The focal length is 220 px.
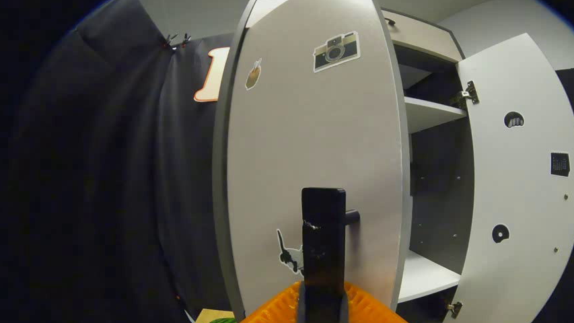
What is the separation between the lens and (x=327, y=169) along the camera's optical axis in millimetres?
149

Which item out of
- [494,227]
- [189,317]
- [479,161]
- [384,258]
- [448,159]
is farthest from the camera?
[189,317]

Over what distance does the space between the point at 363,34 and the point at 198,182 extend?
714mm

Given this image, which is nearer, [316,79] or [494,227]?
[316,79]

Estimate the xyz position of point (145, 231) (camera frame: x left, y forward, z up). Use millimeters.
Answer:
(518, 608, -251)

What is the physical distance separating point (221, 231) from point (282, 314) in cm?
21.9

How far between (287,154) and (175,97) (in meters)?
0.779

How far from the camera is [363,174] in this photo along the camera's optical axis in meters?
0.127

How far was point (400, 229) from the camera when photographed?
0.332 ft

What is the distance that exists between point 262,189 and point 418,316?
65.0cm

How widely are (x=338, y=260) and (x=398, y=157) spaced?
0.073 meters

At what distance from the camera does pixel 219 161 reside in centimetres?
29.5

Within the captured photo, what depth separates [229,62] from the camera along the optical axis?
0.319 metres

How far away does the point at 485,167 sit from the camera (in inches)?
11.23

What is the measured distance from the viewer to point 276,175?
19.7 centimetres

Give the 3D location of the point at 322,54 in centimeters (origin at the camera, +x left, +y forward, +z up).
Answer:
(-2.7, 16.5, 10.7)

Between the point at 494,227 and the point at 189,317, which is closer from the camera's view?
the point at 494,227

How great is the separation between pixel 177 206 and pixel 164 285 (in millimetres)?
366

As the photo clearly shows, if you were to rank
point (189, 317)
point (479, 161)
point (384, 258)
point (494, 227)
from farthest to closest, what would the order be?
point (189, 317) → point (479, 161) → point (494, 227) → point (384, 258)

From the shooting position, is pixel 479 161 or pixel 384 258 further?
pixel 479 161

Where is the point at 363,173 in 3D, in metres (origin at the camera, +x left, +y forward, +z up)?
(-0.047, 0.126, -0.008)

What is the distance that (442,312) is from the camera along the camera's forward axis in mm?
313

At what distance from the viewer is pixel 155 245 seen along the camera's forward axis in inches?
25.42
